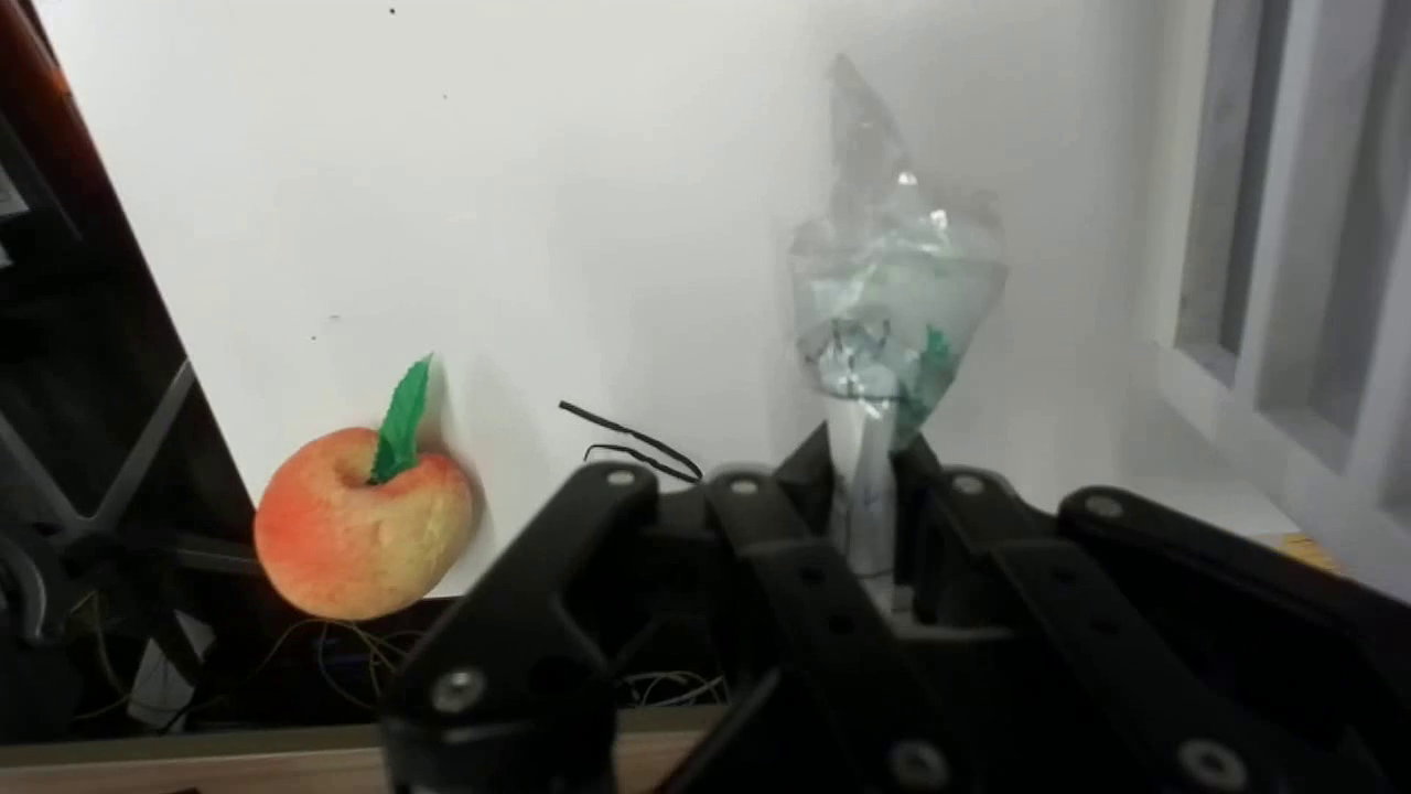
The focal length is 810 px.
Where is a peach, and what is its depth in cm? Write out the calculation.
Pixel: (358, 534)
Endpoints: (262, 495), (457, 560)
Span in pixels = sqrt((457 - 262)**2 + (560 - 495)**2) = 206 px
Physical span ~ 7.5 cm
Depth = focal length * physical span / span in pixels = 810 * 7.5 / 206 = 29.5 cm
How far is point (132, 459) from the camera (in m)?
1.08
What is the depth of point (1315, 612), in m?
0.10
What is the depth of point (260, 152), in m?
0.30
